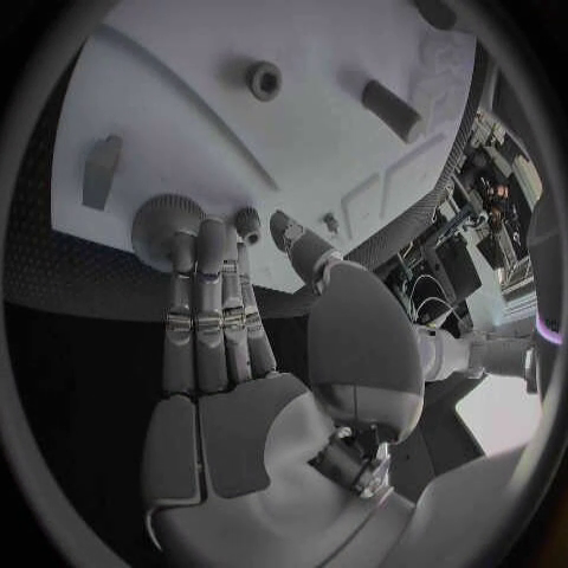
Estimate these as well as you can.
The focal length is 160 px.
**In this picture, how far from the camera is point column 415, row 200?**
approx. 231 mm

**the depth at the small knob located at column 245, row 221?**
approx. 120 mm

**Which is closer to the camera if you compare point column 285, row 161 and point column 399, row 149?**
point column 285, row 161

**depth from camera for point column 296, row 201**
approx. 140 mm

**Between point column 366, row 149 and point column 148, row 215, which is nearer the lens?**
point column 148, row 215

**the camera and point column 224, row 206 less than 50 mm apart?**
no

**What's the distance between point column 366, row 149 and the small knob located at column 245, row 221?**
approx. 117 mm

